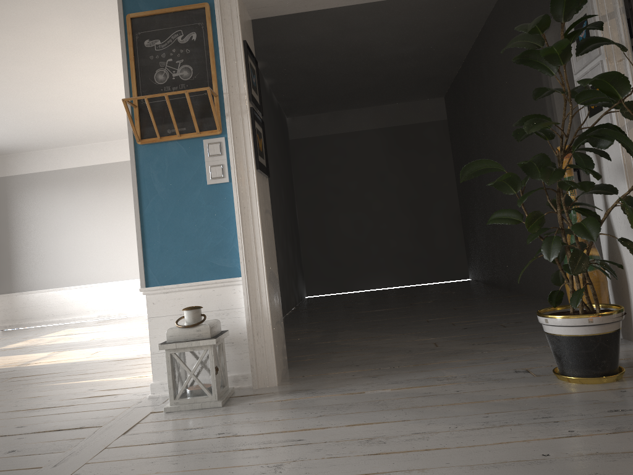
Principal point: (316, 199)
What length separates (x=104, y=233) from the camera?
9.30m

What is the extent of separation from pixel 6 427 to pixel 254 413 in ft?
4.21

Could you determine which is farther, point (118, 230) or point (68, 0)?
point (118, 230)

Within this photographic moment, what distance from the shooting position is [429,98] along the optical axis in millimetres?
9026

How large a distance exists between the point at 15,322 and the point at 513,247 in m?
8.13

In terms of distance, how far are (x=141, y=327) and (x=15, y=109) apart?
130 inches

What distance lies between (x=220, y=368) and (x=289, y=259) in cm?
461

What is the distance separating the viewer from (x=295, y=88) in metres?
7.64

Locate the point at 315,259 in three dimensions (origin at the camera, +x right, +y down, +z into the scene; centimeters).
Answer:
(-2, 97, 898)

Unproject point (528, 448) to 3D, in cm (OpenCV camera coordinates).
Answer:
(66, 77, 170)

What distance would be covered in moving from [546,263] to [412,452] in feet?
12.1

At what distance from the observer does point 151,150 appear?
3119 mm

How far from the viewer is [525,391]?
7.56ft

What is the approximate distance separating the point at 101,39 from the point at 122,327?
3.79 m

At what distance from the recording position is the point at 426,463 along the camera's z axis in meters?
1.68

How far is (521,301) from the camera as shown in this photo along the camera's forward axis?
5262 millimetres

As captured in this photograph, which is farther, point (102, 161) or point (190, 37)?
point (102, 161)

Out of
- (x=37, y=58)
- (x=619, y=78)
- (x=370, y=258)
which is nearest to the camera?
(x=619, y=78)

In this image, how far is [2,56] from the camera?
5512 millimetres

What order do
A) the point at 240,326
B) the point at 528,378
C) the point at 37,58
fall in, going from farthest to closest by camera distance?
the point at 37,58, the point at 240,326, the point at 528,378

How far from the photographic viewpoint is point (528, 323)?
13.0 ft

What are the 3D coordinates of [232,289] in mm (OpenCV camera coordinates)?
(-461, 490, 3010)

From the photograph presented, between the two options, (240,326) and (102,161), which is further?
(102,161)
